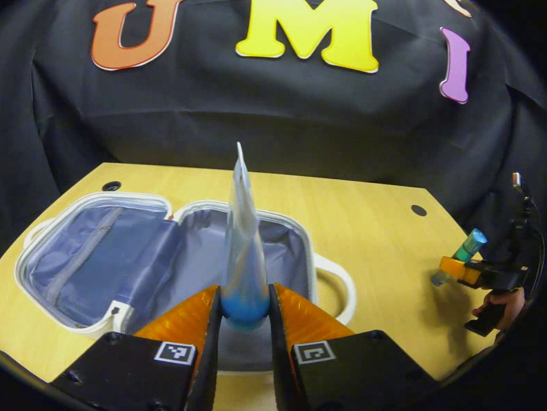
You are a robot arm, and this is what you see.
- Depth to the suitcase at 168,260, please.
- 26.0 cm.
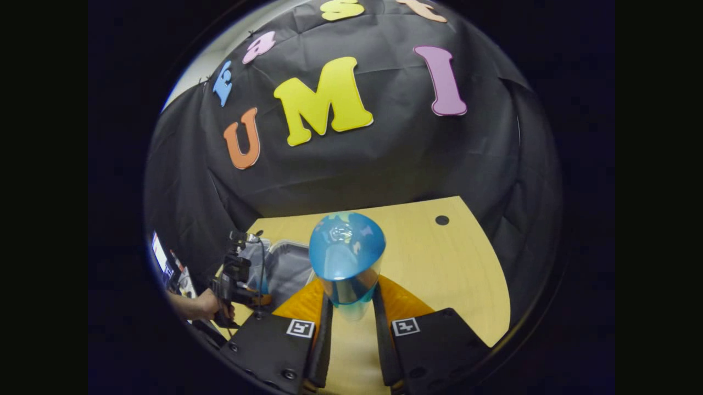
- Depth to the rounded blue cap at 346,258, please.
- 7.5 cm.
